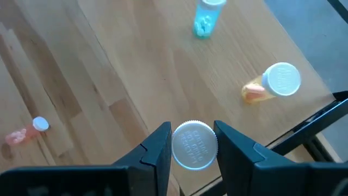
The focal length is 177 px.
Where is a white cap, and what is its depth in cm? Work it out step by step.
Pixel: (194, 144)
Opposite edges: (194, 120), (194, 170)
Size in pixels = 170 - 120 = 50 px
True size ~ 2.7 cm
Depth = focal length * true size / size in pixels = 177 * 2.7 / 50 = 9.6 cm
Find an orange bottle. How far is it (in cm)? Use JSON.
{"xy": [275, 84], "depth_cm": 13.3}
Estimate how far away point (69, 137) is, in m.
0.326
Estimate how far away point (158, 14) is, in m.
0.209
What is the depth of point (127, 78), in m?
0.195
